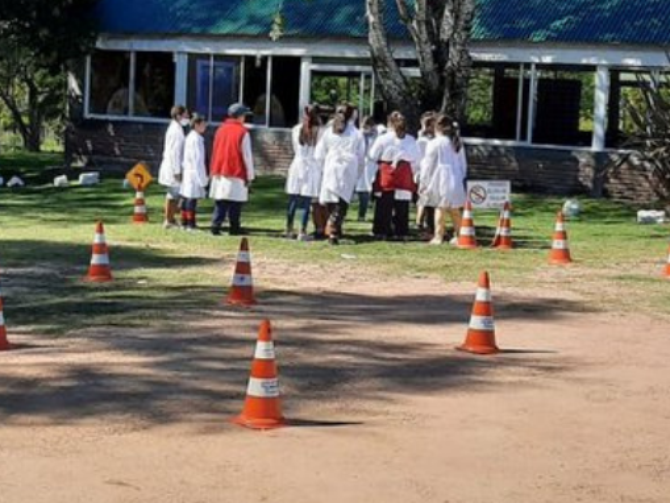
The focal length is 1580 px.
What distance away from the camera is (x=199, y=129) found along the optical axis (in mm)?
21993

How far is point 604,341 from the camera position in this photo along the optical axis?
13.3 metres

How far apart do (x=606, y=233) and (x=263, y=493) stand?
56.1 feet

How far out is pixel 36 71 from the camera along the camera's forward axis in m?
50.9

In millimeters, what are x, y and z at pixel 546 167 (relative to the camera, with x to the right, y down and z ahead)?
(4408, -1740, 33152)

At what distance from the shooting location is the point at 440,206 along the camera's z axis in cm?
2100

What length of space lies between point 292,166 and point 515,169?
41.8ft

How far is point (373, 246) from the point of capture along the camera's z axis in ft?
68.4

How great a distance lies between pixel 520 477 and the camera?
8.57 metres

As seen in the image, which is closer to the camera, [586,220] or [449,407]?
[449,407]

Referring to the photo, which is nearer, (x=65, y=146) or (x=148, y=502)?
(x=148, y=502)

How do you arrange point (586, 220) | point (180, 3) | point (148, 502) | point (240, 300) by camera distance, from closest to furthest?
point (148, 502)
point (240, 300)
point (586, 220)
point (180, 3)

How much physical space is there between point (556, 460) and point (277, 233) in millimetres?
14169

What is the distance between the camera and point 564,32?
1275 inches

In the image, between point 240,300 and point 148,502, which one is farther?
point 240,300

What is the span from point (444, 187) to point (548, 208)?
877cm

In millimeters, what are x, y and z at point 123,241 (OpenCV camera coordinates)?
(-2876, -134, 21409)

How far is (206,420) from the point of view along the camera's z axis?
975cm

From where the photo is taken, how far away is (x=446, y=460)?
29.2ft

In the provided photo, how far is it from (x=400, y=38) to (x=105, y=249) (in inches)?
730

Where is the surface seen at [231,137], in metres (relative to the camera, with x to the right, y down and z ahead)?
(-1.42, -1.56, 21.63)

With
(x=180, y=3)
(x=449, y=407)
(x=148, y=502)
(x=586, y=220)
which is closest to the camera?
(x=148, y=502)

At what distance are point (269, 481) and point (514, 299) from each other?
25.9 ft
